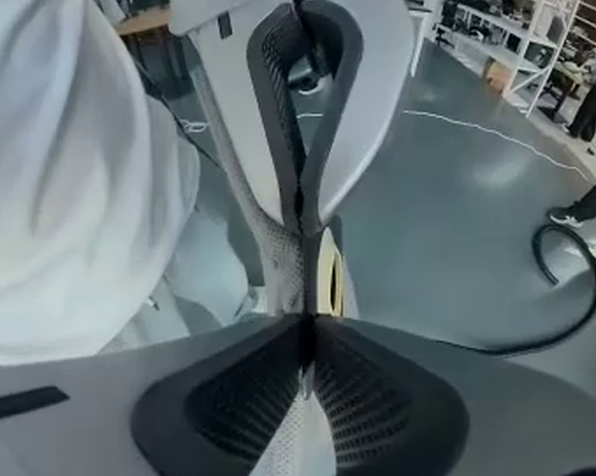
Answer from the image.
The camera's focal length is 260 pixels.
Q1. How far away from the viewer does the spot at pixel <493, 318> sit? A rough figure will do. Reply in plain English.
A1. Measured from the camera, the spot at pixel <493, 318> is 1.15 metres away.

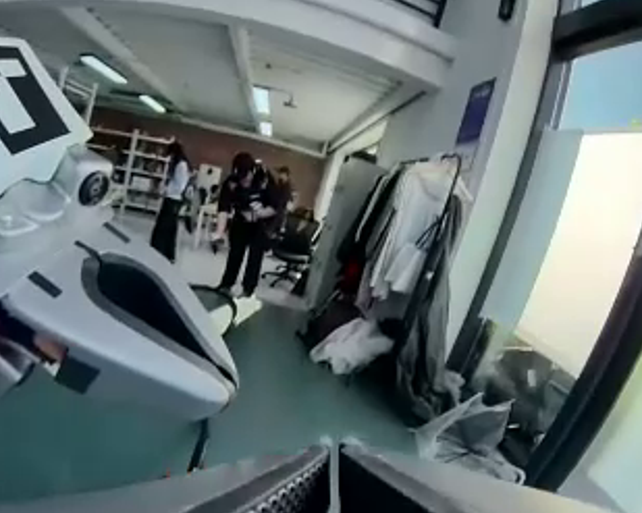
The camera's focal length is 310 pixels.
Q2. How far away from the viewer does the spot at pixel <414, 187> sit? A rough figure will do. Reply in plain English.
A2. Measured from the camera, the spot at pixel <414, 187> is 1.86 metres away.

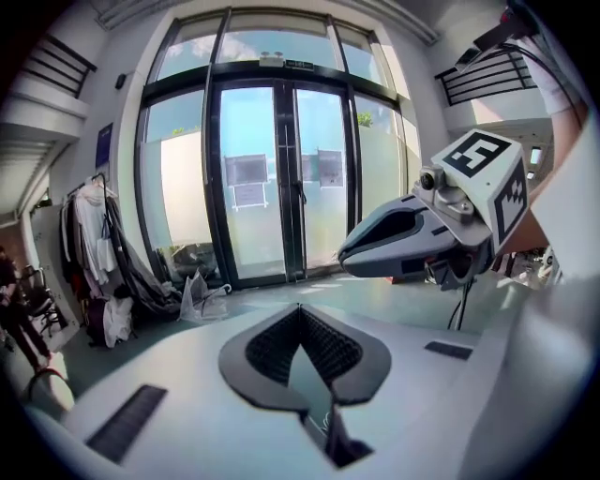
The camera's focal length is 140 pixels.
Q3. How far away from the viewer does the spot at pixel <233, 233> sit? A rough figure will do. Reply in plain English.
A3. Measured from the camera, the spot at pixel <233, 233> is 1.52 metres away.

